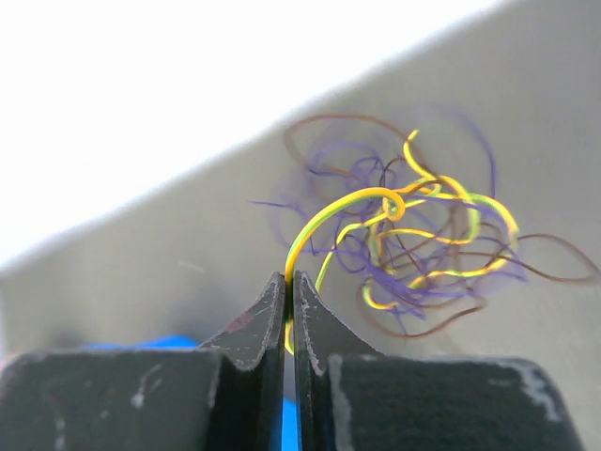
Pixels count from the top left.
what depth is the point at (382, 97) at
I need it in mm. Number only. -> 376
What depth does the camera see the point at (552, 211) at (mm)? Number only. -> 300
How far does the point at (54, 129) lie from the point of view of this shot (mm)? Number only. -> 366
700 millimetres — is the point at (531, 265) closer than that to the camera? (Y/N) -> Y.
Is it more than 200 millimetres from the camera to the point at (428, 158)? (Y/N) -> Y.
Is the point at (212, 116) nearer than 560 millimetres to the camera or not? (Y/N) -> Y.
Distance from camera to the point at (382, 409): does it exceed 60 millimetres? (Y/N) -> N.
